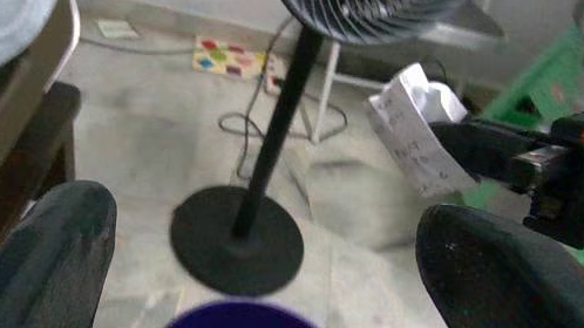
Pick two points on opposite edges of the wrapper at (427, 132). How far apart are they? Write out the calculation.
Actual size: about 8.4 cm
Endpoints: (392, 81), (467, 188)
Size in pixels = sqrt((467 - 392)^2 + (188 - 81)^2) = 131 px
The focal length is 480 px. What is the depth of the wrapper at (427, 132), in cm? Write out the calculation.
Depth = focal length * actual size / size in pixels = 480 * 8.4 / 131 = 30.8 cm
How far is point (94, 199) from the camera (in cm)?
9.2
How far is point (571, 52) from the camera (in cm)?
101.0
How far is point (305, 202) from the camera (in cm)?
117.3
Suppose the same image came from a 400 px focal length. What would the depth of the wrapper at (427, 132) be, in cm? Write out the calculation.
Depth = focal length * actual size / size in pixels = 400 * 8.4 / 131 = 25.6 cm
